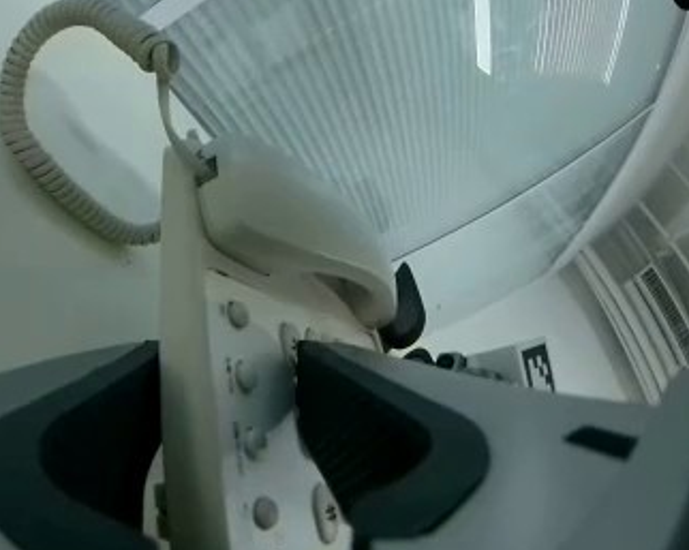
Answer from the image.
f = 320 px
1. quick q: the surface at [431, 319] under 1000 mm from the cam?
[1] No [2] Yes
1
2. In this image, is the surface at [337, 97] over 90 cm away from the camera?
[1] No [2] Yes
1
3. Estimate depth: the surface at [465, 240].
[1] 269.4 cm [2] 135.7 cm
2
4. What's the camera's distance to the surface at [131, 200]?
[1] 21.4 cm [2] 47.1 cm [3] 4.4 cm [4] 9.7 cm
1
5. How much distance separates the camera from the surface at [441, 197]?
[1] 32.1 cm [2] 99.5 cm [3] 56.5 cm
2
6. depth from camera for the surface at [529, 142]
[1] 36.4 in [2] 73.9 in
1
